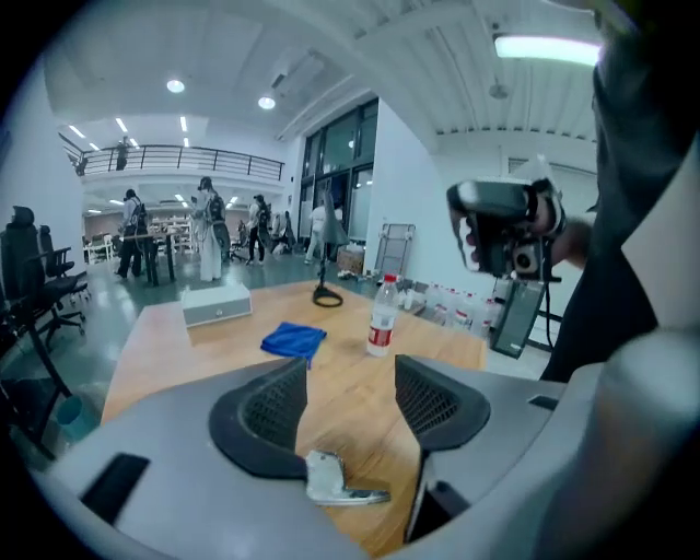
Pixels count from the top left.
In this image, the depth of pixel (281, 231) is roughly 5.233m.
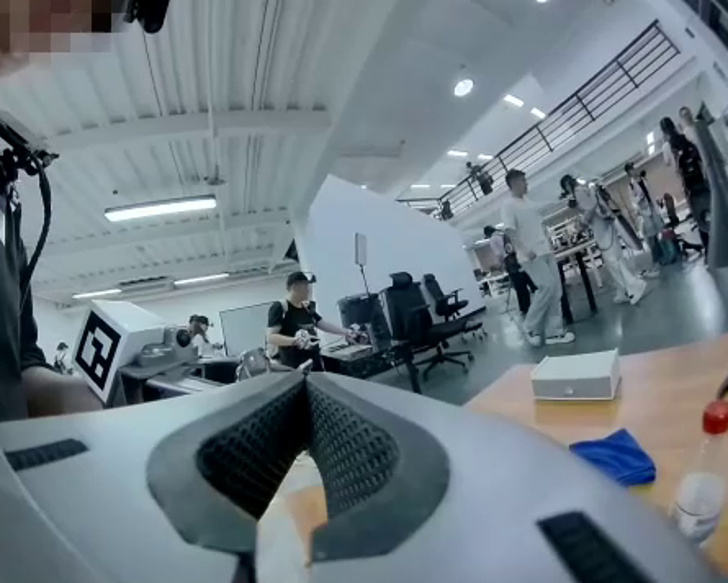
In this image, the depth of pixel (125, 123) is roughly 1.081m.
